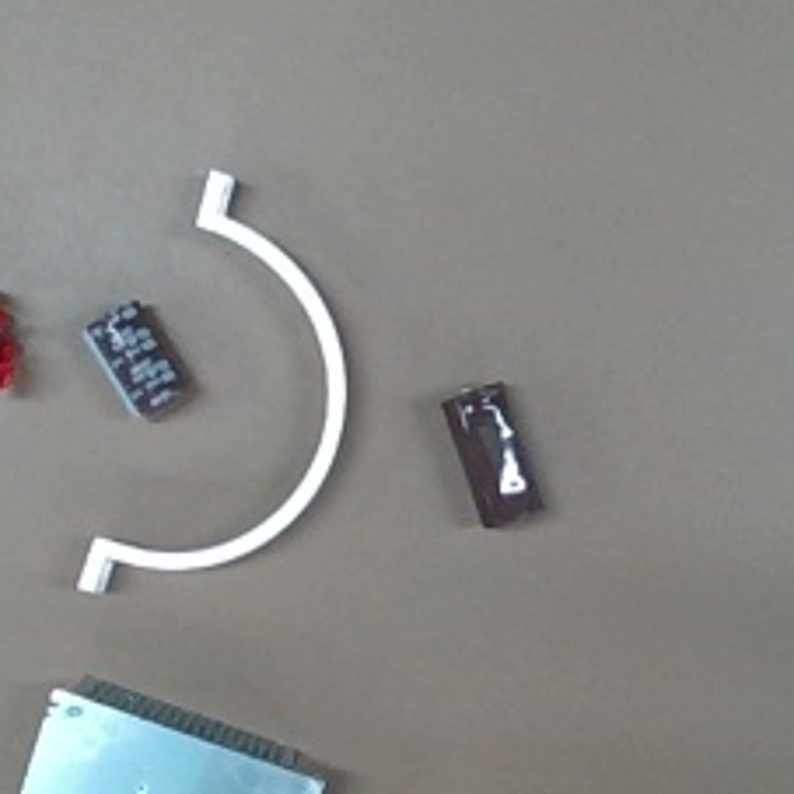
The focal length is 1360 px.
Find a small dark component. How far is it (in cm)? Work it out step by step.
Position in the image: (484, 435)
Edge pixels: (469, 386), (515, 522)
Size in pixels = sqrt((515 - 469)^2 + (522 - 386)^2) = 144 px
Physical size: about 6.4 cm
Depth = focal length * physical size / size in pixels = 1360 * 6.4 / 144 = 60.4 cm
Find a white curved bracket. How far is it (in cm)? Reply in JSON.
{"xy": [215, 215], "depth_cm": 59.8}
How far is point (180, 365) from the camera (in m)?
0.63
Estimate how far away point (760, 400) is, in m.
0.62
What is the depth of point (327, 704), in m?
0.65
